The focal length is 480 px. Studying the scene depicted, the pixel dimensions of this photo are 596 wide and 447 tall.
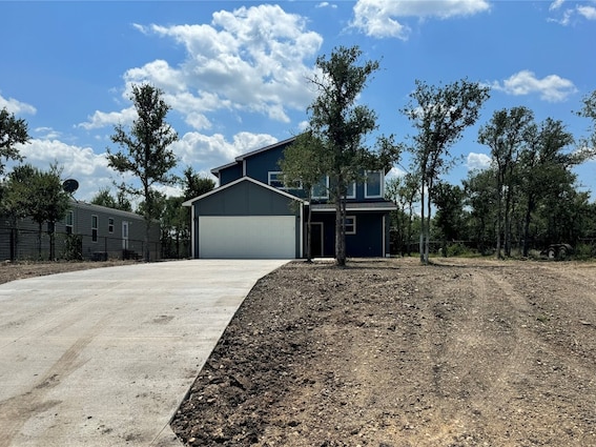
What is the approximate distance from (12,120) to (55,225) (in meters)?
5.48

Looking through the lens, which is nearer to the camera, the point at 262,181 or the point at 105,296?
the point at 105,296

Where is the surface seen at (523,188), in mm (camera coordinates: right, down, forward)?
(12125, -1861, 25486)

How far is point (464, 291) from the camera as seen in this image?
871 cm

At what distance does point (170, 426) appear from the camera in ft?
14.6

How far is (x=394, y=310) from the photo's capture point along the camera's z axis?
7430 mm

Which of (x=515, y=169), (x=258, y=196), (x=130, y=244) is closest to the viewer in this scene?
(x=258, y=196)

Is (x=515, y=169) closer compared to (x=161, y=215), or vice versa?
(x=515, y=169)

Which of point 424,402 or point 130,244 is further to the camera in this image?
point 130,244

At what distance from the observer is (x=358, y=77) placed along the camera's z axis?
1537 cm

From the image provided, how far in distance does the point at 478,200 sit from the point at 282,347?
2683 cm

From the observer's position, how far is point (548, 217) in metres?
29.0

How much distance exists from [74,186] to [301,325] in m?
21.4

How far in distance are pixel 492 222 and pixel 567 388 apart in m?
27.9

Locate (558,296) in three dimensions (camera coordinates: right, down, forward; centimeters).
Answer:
(468, 130, 852)

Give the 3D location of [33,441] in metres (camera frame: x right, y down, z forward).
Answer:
(-2.35, 1.93, 4.25)

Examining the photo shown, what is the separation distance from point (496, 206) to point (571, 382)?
84.8ft

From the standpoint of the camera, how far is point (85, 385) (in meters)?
5.26

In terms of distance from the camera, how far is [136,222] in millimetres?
33996

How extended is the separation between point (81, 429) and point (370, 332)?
368cm

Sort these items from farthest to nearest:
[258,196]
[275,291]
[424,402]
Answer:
[258,196], [275,291], [424,402]

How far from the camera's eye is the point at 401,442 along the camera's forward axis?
404cm

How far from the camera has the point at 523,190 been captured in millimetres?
25657
